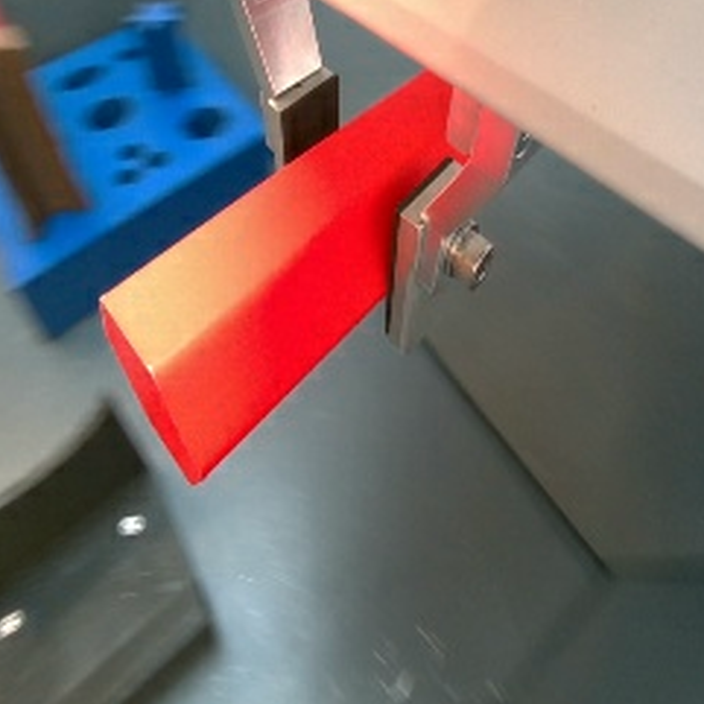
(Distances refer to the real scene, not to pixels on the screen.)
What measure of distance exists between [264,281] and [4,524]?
242mm

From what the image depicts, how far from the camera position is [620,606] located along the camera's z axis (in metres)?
0.256

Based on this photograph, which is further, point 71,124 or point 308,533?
point 71,124

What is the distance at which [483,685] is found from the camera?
0.839 feet

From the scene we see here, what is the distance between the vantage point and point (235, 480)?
31.1 centimetres

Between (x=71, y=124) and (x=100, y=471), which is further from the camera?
(x=71, y=124)

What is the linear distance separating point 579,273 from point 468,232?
0.687ft

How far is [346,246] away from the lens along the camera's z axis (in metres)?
0.121

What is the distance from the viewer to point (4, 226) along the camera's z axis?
353mm

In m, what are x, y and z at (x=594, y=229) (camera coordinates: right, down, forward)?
(0.164, -0.062, 0.312)

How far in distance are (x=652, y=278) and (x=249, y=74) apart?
0.409 meters

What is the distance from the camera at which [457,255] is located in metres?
0.120

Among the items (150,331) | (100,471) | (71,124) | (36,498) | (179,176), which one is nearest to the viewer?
(150,331)

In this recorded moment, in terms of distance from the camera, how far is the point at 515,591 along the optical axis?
27.9 centimetres

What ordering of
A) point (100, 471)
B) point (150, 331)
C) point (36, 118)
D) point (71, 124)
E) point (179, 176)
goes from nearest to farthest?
point (150, 331) < point (100, 471) < point (36, 118) < point (179, 176) < point (71, 124)

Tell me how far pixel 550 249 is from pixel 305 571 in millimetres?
224

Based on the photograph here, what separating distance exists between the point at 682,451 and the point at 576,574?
0.264 ft

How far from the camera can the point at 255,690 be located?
0.832 ft

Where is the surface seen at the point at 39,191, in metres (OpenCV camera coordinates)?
(-0.241, -0.093, 0.341)

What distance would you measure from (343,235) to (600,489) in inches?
9.31

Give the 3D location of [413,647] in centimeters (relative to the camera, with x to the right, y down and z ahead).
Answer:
(3.6, 12.9, 26.5)

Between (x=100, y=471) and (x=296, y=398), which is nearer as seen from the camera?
(x=100, y=471)

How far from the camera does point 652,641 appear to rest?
0.771ft
